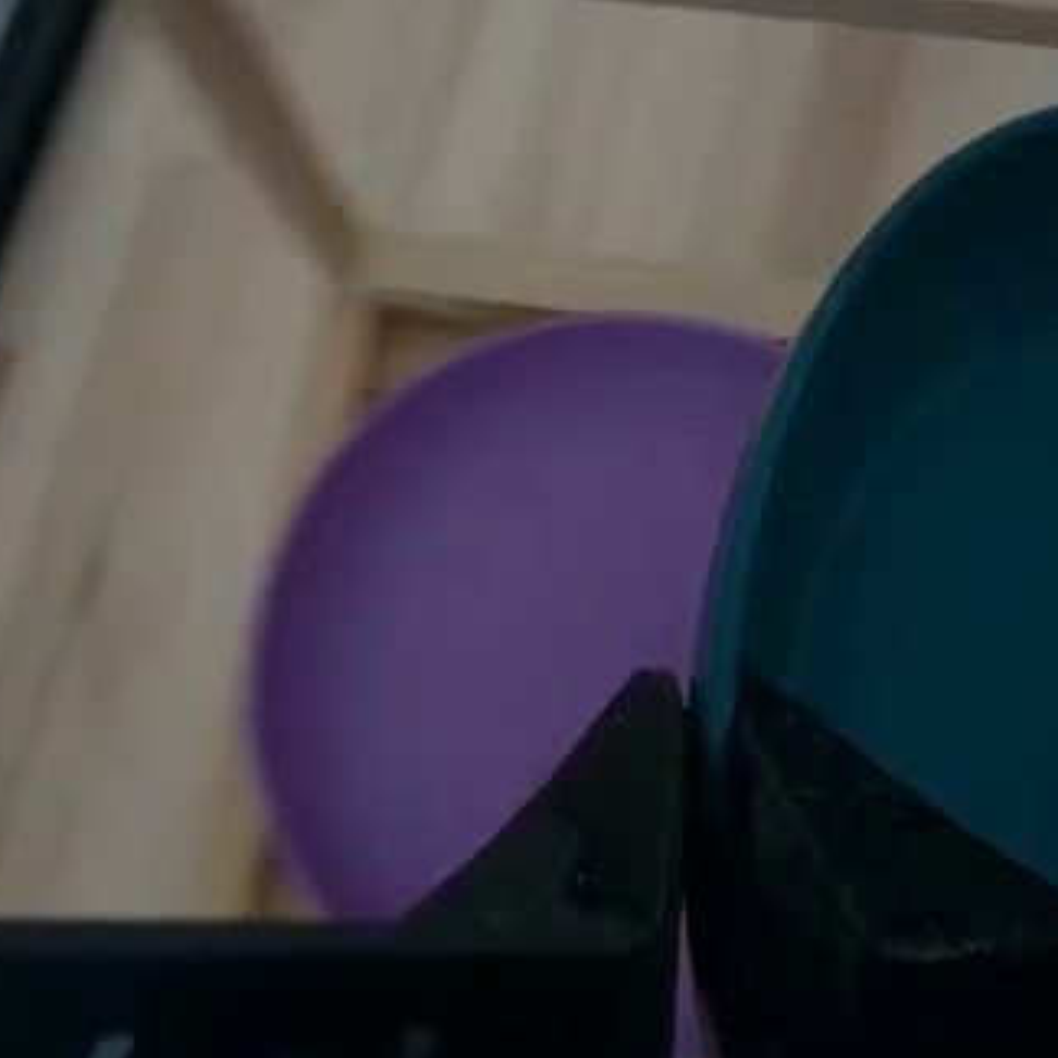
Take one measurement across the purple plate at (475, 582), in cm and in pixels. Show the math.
Actual span ≈ 17.9 cm
Edge pixels: (260, 773), (764, 338)
Span in pixels = √((764 − 260)² + (773 − 338)²) = 666 px
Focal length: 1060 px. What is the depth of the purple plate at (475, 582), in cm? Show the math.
Depth = focal length × actual span ÷ span in pixels = 1060 × 17.9 ÷ 666 = 28.5 cm
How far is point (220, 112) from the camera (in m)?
0.232
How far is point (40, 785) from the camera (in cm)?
31.4
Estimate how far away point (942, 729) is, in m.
0.136
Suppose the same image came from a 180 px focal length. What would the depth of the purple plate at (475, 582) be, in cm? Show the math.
Depth = focal length × actual span ÷ span in pixels = 180 × 17.9 ÷ 666 = 4.8 cm
